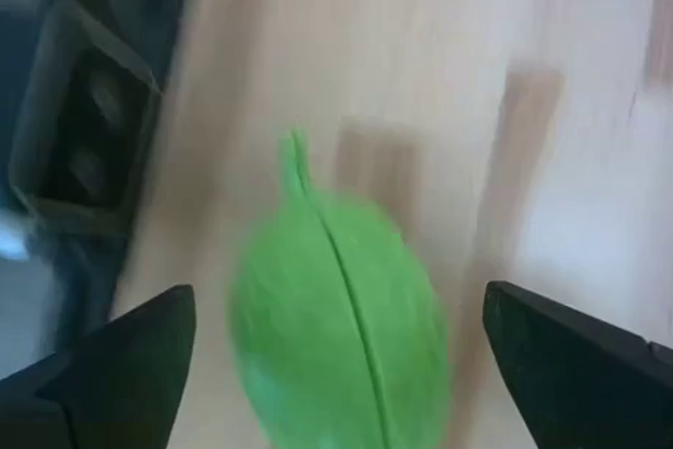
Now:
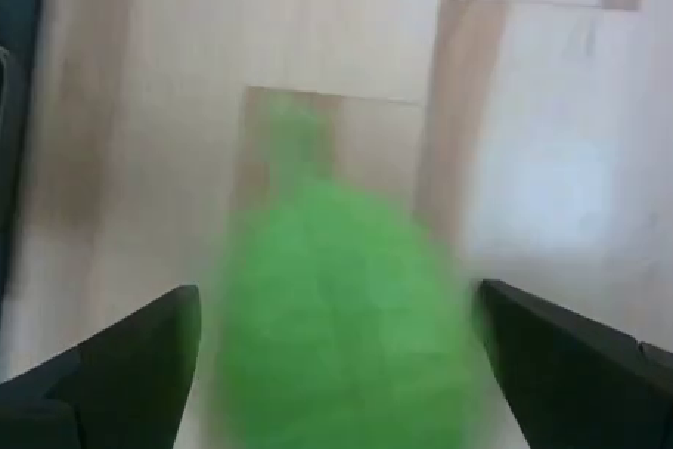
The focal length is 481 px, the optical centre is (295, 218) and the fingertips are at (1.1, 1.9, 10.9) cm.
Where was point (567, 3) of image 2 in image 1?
[614, 81]
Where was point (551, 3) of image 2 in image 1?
[600, 79]
